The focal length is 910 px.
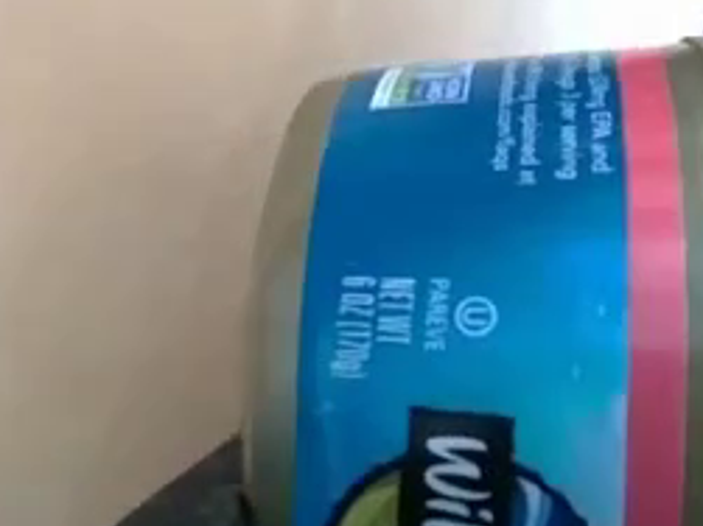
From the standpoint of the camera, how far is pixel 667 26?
29.1cm

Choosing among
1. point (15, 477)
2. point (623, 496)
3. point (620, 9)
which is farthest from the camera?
point (620, 9)

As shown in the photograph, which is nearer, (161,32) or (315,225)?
(315,225)

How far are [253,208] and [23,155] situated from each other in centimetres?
4.0

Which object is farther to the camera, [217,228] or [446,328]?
[217,228]

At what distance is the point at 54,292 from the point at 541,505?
7.5cm

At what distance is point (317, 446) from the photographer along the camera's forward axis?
77 mm

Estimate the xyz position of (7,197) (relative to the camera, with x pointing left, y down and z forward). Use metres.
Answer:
(0.045, -0.008, 0.119)

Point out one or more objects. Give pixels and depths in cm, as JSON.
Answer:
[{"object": "blue-labelled can", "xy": [519, 418], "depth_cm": 7.3}]

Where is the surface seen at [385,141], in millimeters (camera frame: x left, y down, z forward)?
(-3, -11, 86)

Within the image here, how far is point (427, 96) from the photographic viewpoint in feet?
0.295

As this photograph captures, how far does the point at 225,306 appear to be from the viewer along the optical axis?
0.143 m

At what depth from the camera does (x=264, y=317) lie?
0.081 metres

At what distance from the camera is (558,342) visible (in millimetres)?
73

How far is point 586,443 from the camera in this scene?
7.2 centimetres

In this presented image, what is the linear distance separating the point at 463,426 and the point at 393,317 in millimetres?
11

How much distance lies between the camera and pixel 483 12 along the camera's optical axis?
8.35 inches
